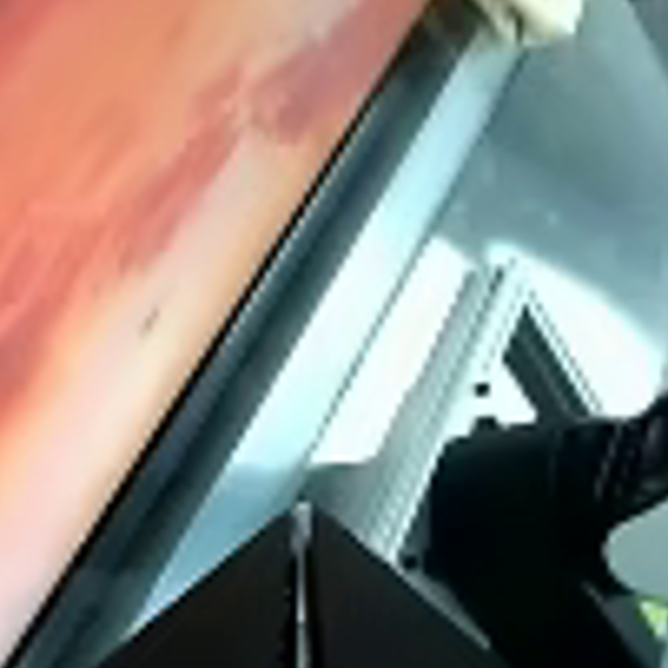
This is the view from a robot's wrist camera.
[request] What is the distance between the camera and the spot at (148, 380)?
[reply] The spot at (148, 380) sits about 69.4 cm away.
[request] Could you figure out which of the spot at (565, 76) and the spot at (380, 267) is farther away?
[reply] That would be the spot at (565, 76).
[request] Which is the far one, the spot at (426, 453) or the spot at (16, 545)?
[reply] The more distant is the spot at (426, 453).
[request] Depth to the spot at (532, 618), please.
[reply] I'd say 77.5 cm.
[request] Tell me how far into the scene the spot at (644, 664) sits, measured from the camera.
[reply] Somewhere near 77.2 cm.
[request] Compute the norm of the vector from the spot at (644, 664) to the spot at (532, 618).
[reply] My estimate is 5.8 cm.
